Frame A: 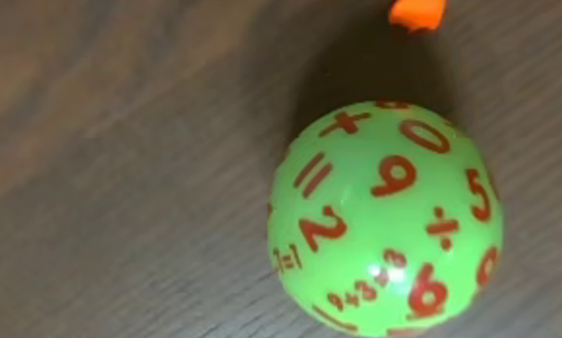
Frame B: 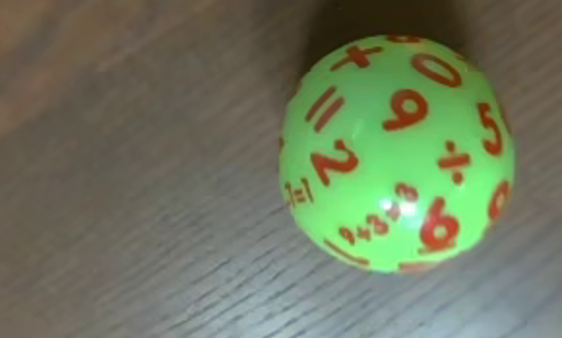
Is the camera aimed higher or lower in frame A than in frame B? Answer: higher
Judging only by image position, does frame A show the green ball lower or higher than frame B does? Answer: lower
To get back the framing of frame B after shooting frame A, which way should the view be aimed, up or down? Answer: down
